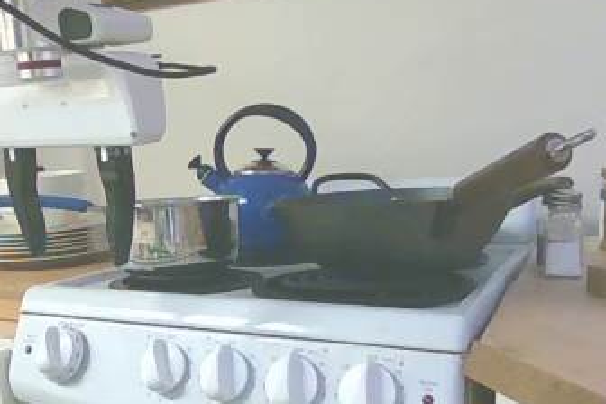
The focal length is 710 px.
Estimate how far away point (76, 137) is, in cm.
58.1
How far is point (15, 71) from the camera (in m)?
0.601
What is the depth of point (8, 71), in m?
0.605
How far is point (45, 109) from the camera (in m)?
0.592
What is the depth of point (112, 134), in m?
0.560
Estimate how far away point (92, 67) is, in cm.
55.5
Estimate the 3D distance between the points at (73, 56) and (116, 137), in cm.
7.0
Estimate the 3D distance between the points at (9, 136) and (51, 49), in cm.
9.5
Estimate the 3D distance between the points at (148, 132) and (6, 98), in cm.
15.1
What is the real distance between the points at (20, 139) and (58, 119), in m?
0.051
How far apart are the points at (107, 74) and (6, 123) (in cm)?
12.5
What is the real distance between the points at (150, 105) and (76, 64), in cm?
6.7
